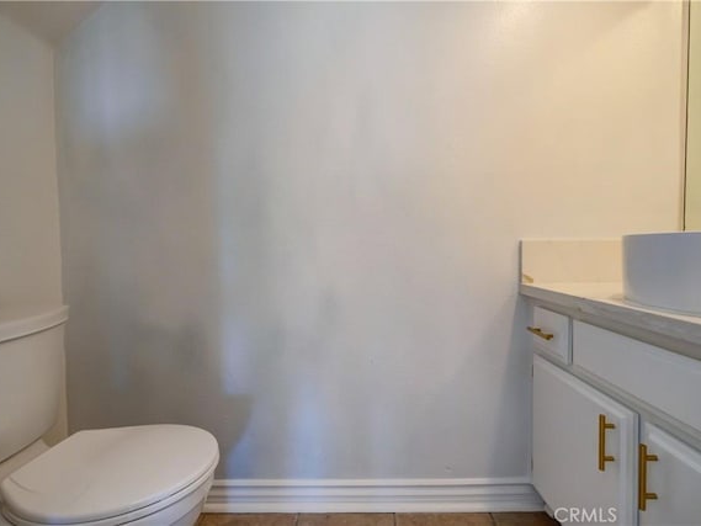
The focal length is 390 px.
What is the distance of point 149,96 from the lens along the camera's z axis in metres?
1.29

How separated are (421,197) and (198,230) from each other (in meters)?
0.75

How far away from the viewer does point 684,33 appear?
124cm

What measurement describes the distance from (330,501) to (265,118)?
130 cm

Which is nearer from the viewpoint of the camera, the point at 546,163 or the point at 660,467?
the point at 660,467

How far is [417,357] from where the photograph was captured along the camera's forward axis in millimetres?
1296

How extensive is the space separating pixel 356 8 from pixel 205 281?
40.5 inches

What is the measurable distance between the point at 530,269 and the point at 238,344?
3.29ft

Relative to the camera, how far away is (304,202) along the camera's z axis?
1.28 meters

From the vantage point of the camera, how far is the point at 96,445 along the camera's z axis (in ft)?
3.13

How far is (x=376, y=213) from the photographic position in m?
1.28

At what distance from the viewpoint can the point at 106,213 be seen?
51.6 inches

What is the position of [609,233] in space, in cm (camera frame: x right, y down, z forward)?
(86, -10, 127)

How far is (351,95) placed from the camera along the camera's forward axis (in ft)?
4.16

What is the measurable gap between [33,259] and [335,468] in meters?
1.19

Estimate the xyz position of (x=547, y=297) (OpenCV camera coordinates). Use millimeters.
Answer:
(561, 98, 1088)

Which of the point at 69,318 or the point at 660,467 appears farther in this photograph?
the point at 69,318

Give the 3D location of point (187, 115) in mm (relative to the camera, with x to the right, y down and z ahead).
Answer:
(-538, -490, 1287)

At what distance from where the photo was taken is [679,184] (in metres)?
1.26

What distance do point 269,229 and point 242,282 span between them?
20 cm

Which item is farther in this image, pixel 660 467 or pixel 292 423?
pixel 292 423
